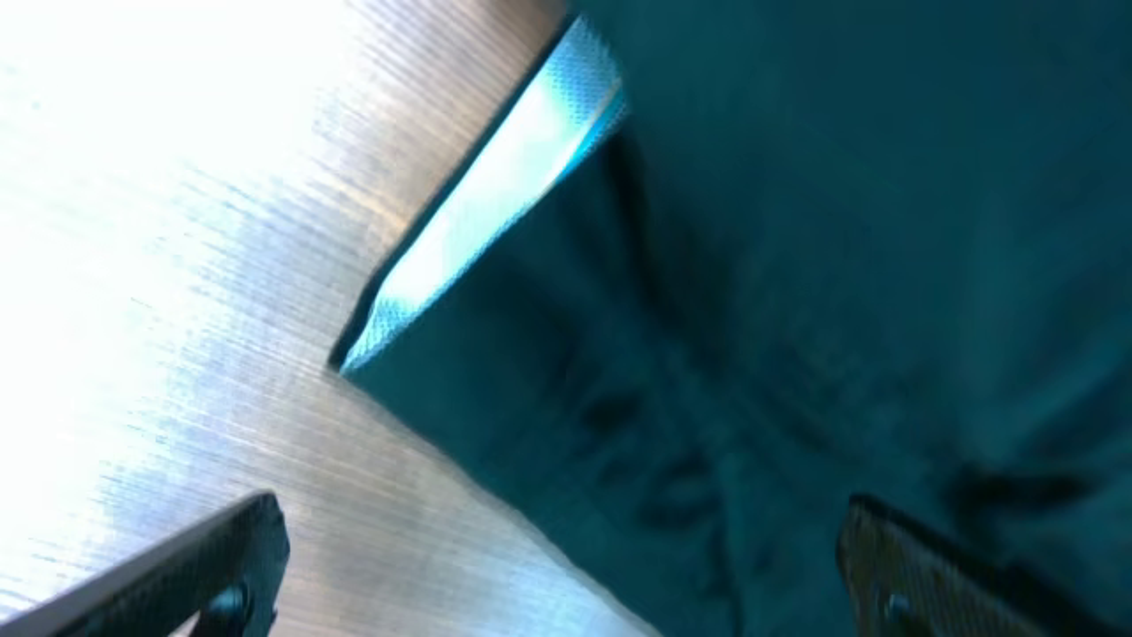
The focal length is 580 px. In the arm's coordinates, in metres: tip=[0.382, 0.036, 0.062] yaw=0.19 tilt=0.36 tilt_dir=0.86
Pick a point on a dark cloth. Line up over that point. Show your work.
Dark cloth: at (796, 315)
Spot straight below the gripper: (491, 379)
Error right in the image: about 0.096 m
Error up in the image: about 0.015 m
Image right, in the arm's axes = (cos(yaw), sin(yaw)) = (cos(0.19), sin(0.19)) = (0.982, 0.189)
Image up, in the arm's axes = (-sin(yaw), cos(yaw)) = (-0.189, 0.982)
Move = error right * image right + error up * image up = 0.096 * (0.982, 0.189) + 0.015 * (-0.189, 0.982) = (0.091, 0.033) m
Target = tip + move = (0.382, 0.036) + (0.091, 0.033) = (0.473, 0.069) m
Distance to move = sqrt(0.091^2 + 0.033^2) = 0.097 m
Lined up before moving (within 0.02 m)? 0.097 >= 0.02, so no
